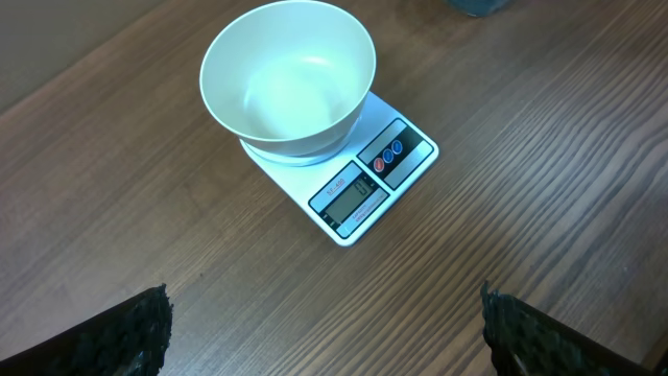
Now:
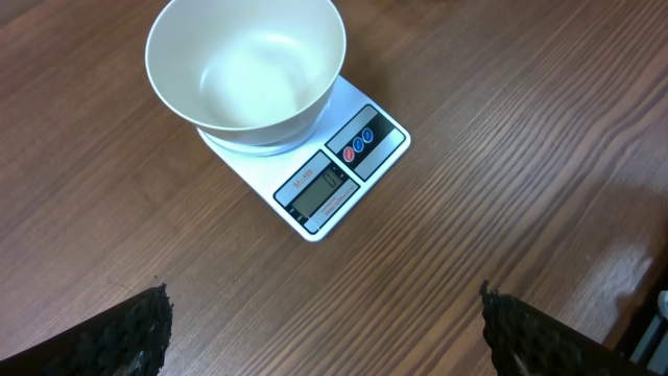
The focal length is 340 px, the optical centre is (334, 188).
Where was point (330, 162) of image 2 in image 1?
[361, 172]
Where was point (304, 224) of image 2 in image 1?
[336, 229]
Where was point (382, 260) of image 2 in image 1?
[411, 266]
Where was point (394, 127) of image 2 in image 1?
[422, 140]
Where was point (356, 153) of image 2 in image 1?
[386, 163]
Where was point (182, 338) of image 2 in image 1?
[223, 332]
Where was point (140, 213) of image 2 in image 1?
[189, 217]
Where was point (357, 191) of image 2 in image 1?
[387, 199]
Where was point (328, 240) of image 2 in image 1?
[359, 245]
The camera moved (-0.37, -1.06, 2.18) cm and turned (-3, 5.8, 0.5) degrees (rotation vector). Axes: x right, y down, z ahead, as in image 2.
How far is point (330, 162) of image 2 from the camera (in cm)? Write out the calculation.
Same point in image 1: (361, 172)
Lens distortion: small
With the camera's turn undone = (361, 172) rotated by (3, -5.8, -0.5) degrees = (326, 154)
Parallax in y = 154 - 162 = -8 px, too small to triangulate
Depth by eye ≈ 33.5 cm
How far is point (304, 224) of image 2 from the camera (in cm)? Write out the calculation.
Same point in image 1: (336, 229)
Lens distortion: small
With the camera's turn undone = (336, 229) rotated by (3, -5.8, -0.5) degrees = (302, 211)
Parallax in y = 211 - 224 = -13 px
Pixels from centre = 211 - 188 = 23 px
Depth = (focal length * move down - pixels from centre * move ahead) / parallax = (340 * (-1.06) - 23 * 2.18) / (-13) = (-360.4 - 50.14) / (-13) = -410.54 / (-13) = 31.6 cm
